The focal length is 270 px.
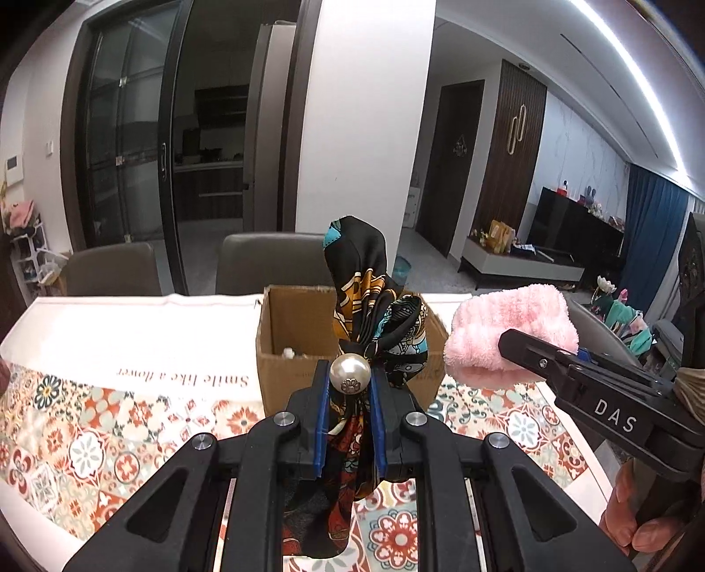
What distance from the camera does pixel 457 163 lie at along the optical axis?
2.610 metres

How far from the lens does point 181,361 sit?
415 millimetres

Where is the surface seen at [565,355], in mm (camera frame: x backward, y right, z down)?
(-97, 103, 27)

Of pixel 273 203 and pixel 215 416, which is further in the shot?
pixel 273 203

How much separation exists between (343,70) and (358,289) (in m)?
1.362

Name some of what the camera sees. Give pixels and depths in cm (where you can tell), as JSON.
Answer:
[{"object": "black patterned silk scarf", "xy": [375, 308], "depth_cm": 12.2}, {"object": "table", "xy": [213, 334], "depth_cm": 49.0}, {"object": "patterned tile-print cloth", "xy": [110, 440]}, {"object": "open cardboard box", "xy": [300, 326], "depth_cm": 41.8}, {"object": "pearl ornament", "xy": [350, 373], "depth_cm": 9.8}, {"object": "pink cloth", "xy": [481, 330], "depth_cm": 15.1}]

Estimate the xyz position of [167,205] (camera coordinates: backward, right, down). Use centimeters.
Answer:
(-120.7, -102.5, -52.7)

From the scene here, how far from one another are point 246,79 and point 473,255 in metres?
3.267

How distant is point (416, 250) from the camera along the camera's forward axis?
9.832 feet

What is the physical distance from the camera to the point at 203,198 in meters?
2.824

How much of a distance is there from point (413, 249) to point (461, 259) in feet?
1.968

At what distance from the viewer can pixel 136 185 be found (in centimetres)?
110.2

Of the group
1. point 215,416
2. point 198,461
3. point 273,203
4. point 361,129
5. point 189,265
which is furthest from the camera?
point 189,265

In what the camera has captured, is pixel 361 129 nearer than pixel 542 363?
No

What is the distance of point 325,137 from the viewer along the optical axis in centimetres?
113.9

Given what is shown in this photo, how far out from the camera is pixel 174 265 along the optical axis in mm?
1421

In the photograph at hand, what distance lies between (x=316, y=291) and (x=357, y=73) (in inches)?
47.98

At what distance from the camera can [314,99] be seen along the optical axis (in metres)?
1.015
